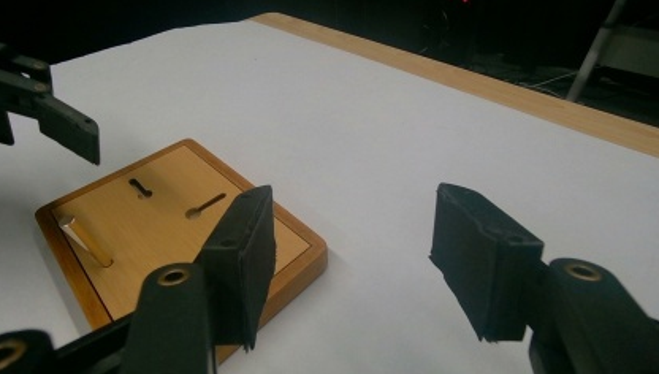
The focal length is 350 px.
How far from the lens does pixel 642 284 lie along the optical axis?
0.205 metres

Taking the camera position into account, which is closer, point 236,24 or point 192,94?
point 192,94

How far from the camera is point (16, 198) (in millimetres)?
274

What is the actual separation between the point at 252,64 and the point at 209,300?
43.5cm

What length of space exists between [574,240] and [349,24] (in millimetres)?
1876

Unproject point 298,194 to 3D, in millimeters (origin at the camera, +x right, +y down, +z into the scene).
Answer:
(-24, 6, 270)

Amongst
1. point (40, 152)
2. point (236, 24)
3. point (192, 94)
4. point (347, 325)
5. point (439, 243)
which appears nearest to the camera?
point (439, 243)

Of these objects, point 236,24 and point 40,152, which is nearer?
point 40,152

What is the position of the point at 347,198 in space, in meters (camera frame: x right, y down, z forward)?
(0.014, 0.009, 0.264)

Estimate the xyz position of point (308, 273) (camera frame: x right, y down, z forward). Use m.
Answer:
(-0.012, 0.050, 0.201)

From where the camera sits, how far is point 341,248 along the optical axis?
231 millimetres

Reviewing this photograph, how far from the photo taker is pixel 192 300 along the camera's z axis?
6.0 cm

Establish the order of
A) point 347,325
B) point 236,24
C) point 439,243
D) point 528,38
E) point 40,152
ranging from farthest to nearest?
1. point 528,38
2. point 236,24
3. point 40,152
4. point 347,325
5. point 439,243

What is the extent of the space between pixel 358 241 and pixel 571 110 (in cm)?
31.2

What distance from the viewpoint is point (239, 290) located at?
71 mm

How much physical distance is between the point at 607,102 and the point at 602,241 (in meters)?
1.802

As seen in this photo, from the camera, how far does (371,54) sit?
19.45 inches

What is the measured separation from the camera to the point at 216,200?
237mm

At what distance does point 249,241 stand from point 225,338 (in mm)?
21

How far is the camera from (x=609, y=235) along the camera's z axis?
23.2 cm

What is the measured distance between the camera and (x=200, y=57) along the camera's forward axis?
18.54 inches

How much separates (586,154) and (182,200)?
32.9cm

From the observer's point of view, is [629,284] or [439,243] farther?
[629,284]
